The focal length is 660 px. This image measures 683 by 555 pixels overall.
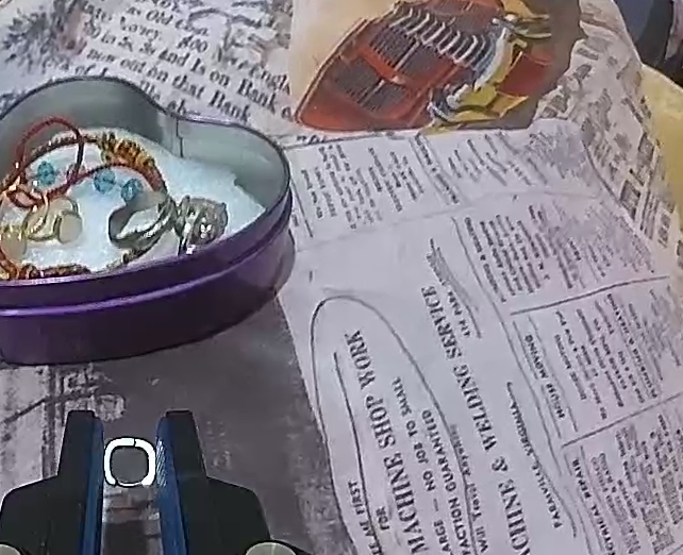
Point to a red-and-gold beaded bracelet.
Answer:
[81,161]

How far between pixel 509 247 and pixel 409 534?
4.28 inches

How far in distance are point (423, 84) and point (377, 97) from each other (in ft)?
0.10

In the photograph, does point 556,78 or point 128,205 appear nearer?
point 128,205

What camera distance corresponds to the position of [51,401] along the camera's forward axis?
15.9cm

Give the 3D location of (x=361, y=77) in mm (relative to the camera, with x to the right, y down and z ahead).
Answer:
(12, -87, 282)

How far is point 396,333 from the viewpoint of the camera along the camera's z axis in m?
0.20

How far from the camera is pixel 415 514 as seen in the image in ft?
0.53

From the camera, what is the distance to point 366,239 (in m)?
0.22

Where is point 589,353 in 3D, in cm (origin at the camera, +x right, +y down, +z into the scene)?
(8.4, 2.4, 20.6)

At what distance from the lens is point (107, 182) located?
0.19 m

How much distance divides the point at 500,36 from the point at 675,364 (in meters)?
0.21

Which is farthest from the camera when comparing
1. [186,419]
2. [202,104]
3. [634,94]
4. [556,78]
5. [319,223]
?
[634,94]

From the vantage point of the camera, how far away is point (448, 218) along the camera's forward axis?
22.9 cm

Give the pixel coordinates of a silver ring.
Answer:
(129, 464)

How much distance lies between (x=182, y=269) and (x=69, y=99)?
8.7 centimetres

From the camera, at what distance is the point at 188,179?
0.637ft

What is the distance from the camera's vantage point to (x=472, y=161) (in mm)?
257

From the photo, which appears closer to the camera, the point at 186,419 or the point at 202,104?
the point at 186,419
